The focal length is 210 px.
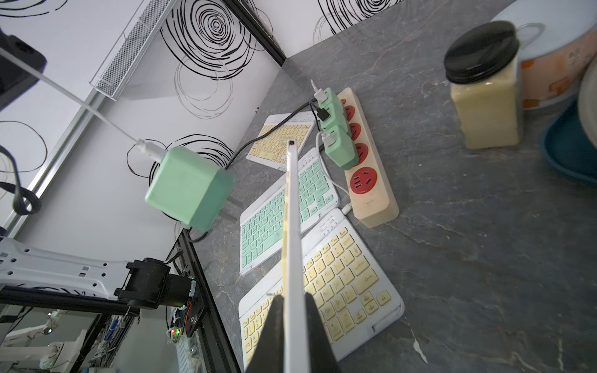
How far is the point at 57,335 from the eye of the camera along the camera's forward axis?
1.00m

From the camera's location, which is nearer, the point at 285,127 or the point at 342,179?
the point at 342,179

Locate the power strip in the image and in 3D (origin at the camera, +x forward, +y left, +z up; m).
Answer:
(371,180), at (0.263, -0.099, 0.006)

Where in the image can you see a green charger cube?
(189, 186)

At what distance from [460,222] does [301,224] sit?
0.21 meters

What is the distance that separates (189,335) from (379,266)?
1.369 ft

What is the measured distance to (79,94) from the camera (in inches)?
22.11

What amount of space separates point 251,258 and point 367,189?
10.25 inches

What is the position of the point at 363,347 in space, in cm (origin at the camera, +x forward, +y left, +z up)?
(21.7, -7.4, -15.8)

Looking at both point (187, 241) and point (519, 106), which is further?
point (187, 241)

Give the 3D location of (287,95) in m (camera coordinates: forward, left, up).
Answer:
(0.642, 0.015, 0.259)

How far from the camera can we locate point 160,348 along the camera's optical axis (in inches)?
20.07

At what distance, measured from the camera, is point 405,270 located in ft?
0.72

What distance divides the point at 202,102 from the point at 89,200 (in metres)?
0.44

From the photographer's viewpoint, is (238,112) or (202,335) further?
(238,112)

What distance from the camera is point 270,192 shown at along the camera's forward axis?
1.518ft

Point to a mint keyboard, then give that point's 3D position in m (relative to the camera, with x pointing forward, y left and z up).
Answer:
(277, 209), at (0.420, 0.030, -0.045)

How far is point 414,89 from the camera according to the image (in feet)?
1.04

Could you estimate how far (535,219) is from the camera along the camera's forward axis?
17.2 cm

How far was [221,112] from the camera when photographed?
2.546 ft

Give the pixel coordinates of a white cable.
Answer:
(81, 103)
